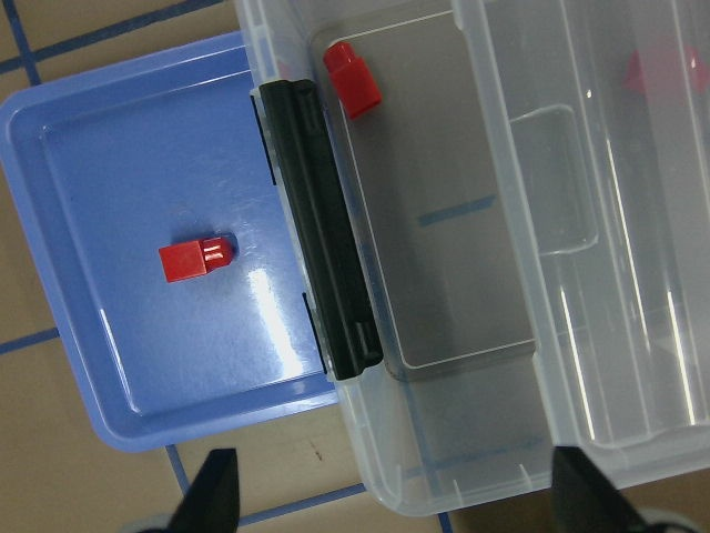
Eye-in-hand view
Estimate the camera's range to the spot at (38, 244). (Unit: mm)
451
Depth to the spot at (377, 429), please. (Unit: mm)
330
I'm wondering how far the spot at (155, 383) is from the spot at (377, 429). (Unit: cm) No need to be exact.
27
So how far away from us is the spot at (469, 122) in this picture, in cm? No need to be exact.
46
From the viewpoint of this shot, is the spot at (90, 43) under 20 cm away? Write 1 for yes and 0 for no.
0
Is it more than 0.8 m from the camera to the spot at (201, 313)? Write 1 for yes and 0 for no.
0
